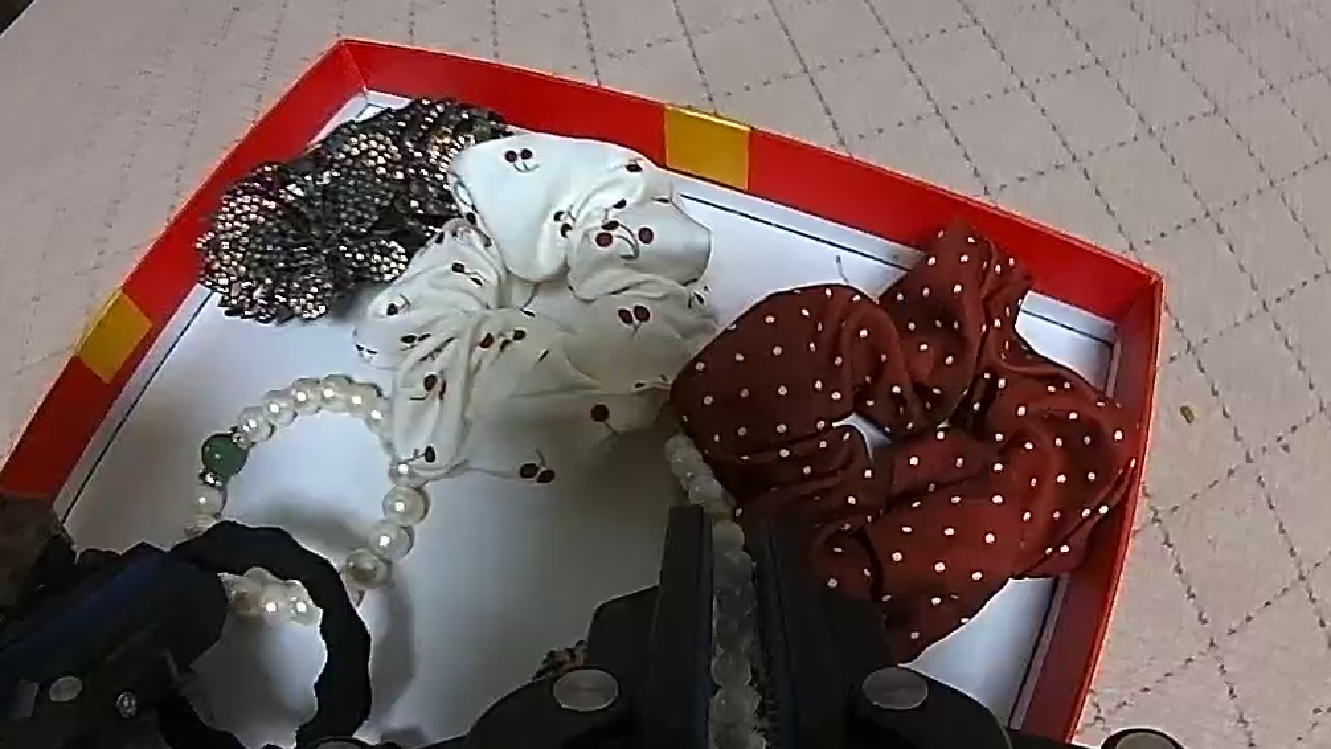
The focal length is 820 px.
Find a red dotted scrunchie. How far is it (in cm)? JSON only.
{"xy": [996, 477], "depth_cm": 15.2}
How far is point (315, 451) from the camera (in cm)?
19.1
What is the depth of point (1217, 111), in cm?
24.0
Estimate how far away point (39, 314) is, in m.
0.234
